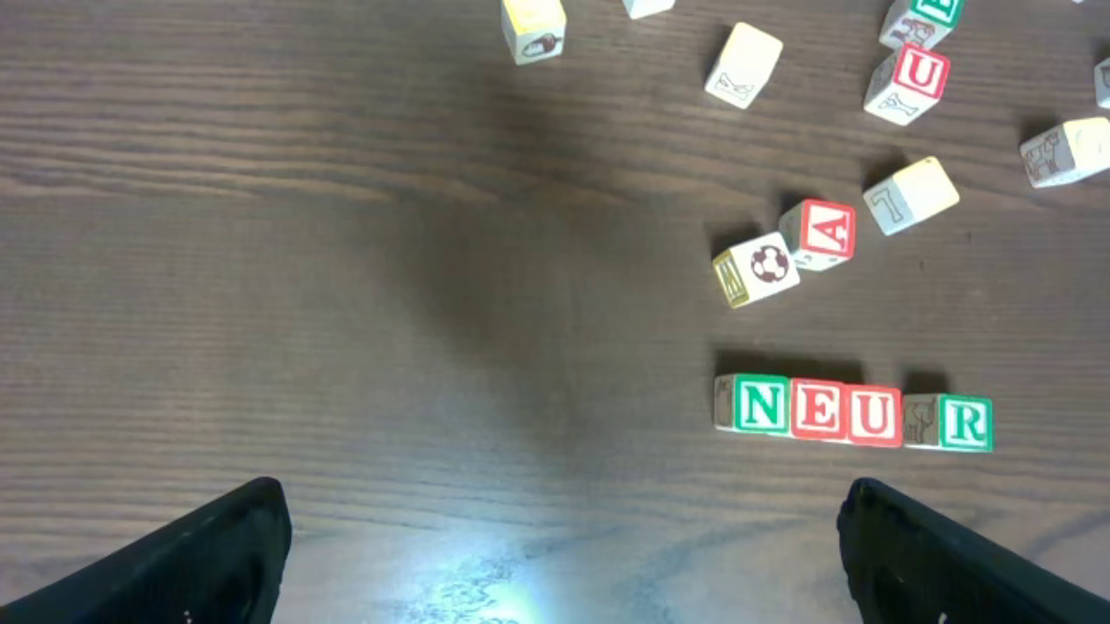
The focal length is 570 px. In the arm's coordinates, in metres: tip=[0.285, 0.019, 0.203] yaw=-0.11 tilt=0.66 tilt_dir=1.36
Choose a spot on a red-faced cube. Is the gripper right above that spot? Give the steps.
Red-faced cube: pixel (819, 222)
Going straight down, the gripper lands at: (522, 452)
Error right in the image ≈ 0.157 m
Error up in the image ≈ 0.124 m
Image right, in the arm's axes = (cos(yaw), sin(yaw)) = (cos(-0.11), sin(-0.11)) = (0.994, -0.110)
Image up, in the arm's axes = (-sin(yaw), cos(yaw)) = (0.110, 0.994)
Move = error right × image right + error up × image up = 0.157 × (0.994, -0.110) + 0.124 × (0.110, 0.994) = (0.170, 0.106) m
New position = tip + move = (0.285, 0.019) + (0.170, 0.106) = (0.455, 0.125) m
Distance to move = √(0.170² + 0.106²) = 0.200 m
Lined up (within 0.02 m)? 0.200 ≥ 0.02, so no
